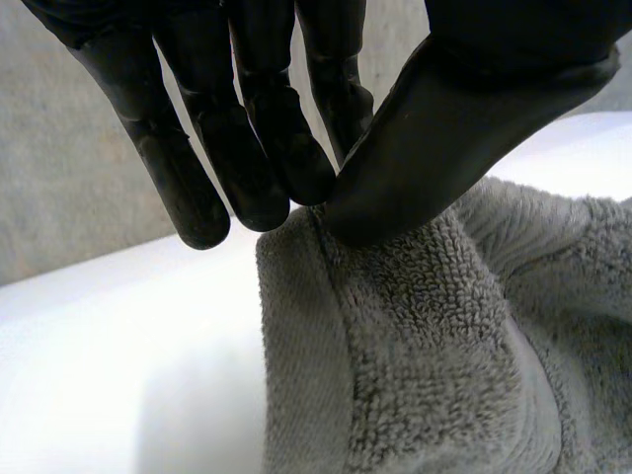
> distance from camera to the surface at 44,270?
0.568 meters.
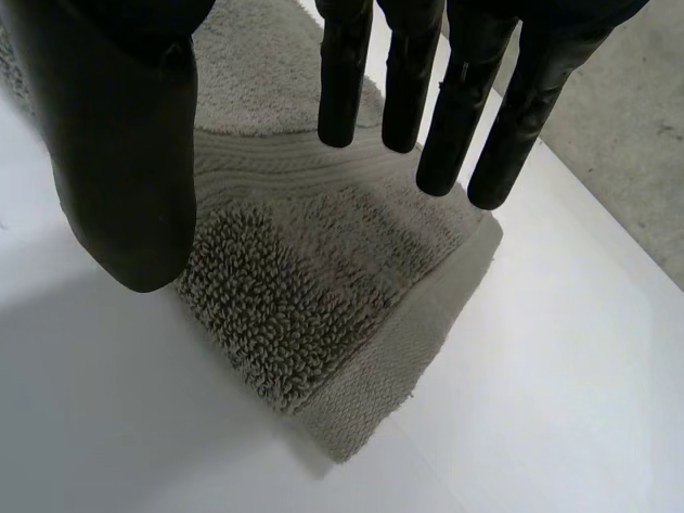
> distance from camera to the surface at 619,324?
0.360 meters.
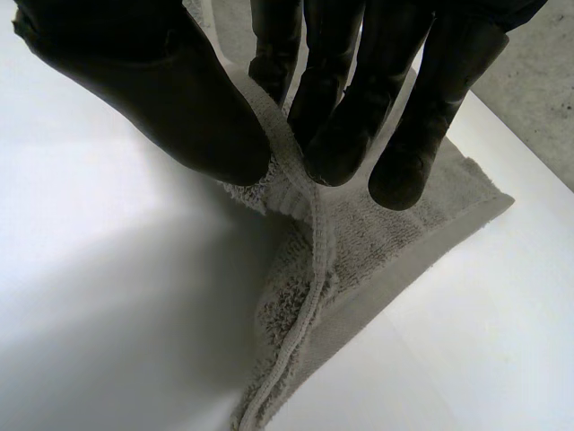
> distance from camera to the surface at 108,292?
0.148 meters.
